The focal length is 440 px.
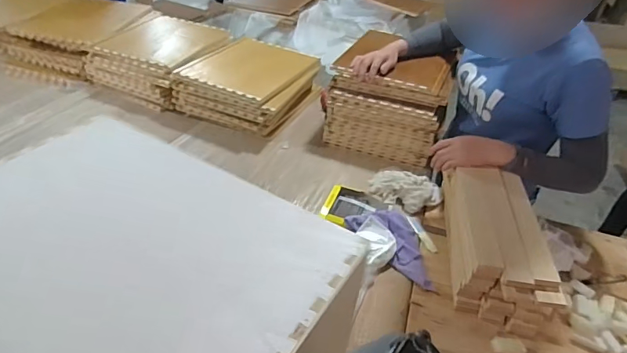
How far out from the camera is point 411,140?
1077 millimetres

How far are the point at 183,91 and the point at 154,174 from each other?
2.296 feet

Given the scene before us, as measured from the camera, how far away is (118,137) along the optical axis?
1.638ft

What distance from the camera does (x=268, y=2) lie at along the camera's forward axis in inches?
85.08

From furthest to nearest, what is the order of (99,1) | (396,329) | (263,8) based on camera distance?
(263,8) > (99,1) > (396,329)

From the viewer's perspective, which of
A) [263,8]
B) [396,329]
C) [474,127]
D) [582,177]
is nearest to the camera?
[396,329]

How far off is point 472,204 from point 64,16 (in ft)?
4.440

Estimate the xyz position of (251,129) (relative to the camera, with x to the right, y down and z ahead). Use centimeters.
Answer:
(-16.4, -12.3, 115.0)

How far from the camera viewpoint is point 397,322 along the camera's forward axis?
2.478ft

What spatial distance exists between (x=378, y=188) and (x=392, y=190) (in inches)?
1.27

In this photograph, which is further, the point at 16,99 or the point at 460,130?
the point at 16,99

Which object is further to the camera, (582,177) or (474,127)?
(474,127)

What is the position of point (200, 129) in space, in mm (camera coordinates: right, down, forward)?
(-305, -126, 1178)

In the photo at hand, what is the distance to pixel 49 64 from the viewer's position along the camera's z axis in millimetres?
1329

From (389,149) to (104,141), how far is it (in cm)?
75.5

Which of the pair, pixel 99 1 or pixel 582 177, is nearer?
pixel 582 177

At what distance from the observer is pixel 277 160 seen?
109.0 centimetres

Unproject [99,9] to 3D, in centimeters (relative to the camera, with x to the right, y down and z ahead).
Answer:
(-71.2, -55.3, 145.2)

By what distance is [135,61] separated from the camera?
1.201 metres

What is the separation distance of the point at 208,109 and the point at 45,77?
56.1 centimetres

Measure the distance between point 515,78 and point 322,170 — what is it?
46.4 centimetres

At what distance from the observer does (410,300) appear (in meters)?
0.792

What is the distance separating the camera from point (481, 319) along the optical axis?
2.488 feet
